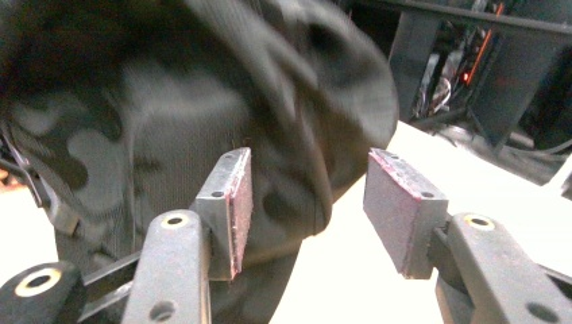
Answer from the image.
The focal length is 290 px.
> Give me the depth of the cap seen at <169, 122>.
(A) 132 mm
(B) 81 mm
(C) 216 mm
(A)
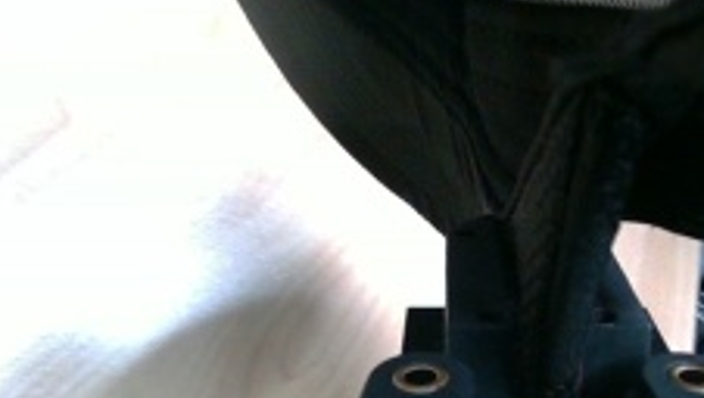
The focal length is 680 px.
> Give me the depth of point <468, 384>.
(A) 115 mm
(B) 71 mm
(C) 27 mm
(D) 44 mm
(B)
